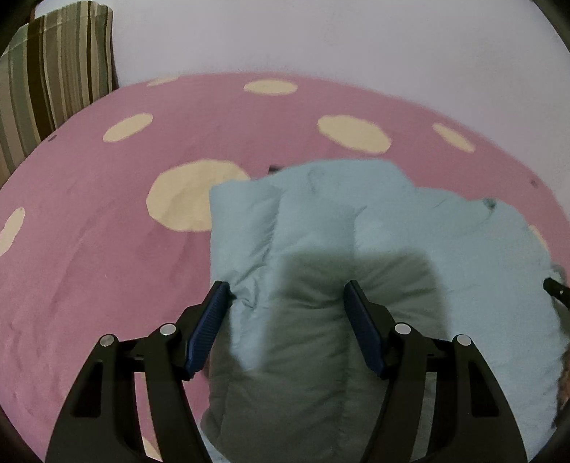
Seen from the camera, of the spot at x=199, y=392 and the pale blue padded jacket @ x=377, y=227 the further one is the pale blue padded jacket @ x=377, y=227.
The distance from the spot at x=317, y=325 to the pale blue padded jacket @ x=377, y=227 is 8.8 cm.
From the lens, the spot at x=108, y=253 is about 15.1 cm away.
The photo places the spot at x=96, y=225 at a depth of 16.8 cm.
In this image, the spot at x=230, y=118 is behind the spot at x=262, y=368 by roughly 21.3 cm.
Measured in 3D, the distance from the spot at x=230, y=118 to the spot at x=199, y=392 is 34.2 cm.
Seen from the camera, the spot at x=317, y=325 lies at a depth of 11.0 cm.
